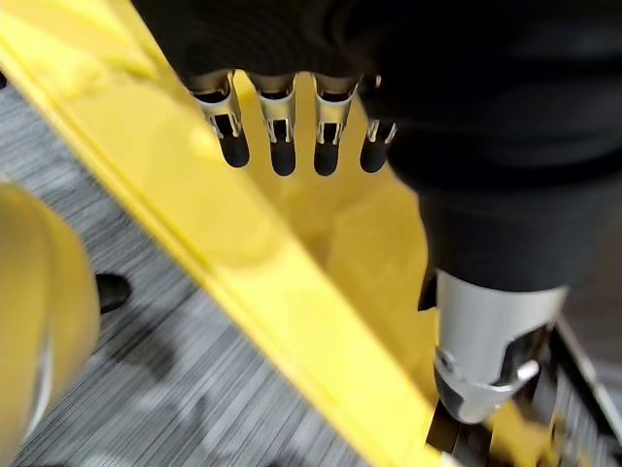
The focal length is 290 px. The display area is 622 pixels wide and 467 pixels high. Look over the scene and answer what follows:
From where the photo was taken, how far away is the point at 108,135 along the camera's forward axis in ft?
0.85

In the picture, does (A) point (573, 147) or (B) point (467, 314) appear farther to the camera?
(B) point (467, 314)

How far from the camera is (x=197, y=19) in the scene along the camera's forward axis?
5.2 centimetres

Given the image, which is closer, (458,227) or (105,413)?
(458,227)

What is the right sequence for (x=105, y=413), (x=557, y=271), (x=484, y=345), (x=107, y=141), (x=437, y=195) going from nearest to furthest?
(x=437, y=195)
(x=557, y=271)
(x=484, y=345)
(x=107, y=141)
(x=105, y=413)

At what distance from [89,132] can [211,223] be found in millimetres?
124

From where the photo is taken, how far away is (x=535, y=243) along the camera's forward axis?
3.78 inches

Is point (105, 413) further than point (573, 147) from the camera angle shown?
Yes

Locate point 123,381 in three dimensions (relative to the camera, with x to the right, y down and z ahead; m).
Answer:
(-0.324, 0.230, 0.477)

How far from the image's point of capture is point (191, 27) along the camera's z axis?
0.05 metres

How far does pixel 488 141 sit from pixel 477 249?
0.138 feet

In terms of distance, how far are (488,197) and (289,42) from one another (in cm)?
6.7

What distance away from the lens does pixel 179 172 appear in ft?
0.95

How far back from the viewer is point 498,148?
3.07 inches

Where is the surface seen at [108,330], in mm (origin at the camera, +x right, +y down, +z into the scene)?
(-352, 146, 481)

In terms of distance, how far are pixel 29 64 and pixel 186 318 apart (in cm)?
42.2

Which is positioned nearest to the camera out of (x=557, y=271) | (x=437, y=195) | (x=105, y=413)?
(x=437, y=195)

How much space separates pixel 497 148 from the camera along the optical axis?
78 millimetres

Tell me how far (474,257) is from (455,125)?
0.211ft

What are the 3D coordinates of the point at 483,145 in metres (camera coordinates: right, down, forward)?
(0.042, -0.025, 0.078)

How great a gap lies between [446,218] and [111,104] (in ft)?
1.02

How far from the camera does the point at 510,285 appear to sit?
102 mm

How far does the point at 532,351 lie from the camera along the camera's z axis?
0.15 metres
